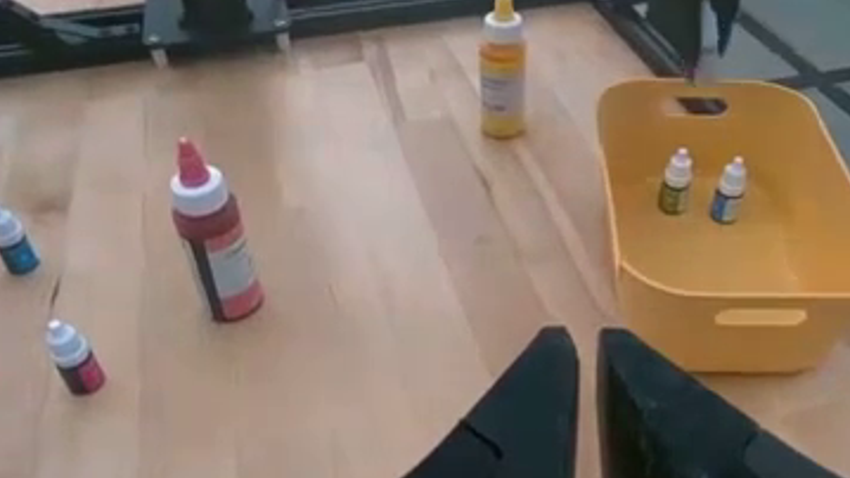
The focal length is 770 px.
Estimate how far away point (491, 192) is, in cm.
56.3
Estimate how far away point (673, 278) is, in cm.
49.7
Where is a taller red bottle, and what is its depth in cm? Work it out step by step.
Pixel: (207, 209)
Edge pixels: (184, 237), (240, 219)
Size in pixels = sqrt((240 - 184)^2 + (237 - 219)^2) = 59 px
Real size ≈ 3.1 cm
Distance = focal length * real size / size in pixels = 770 * 3.1 / 59 = 40.5 cm
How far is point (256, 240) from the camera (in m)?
0.518
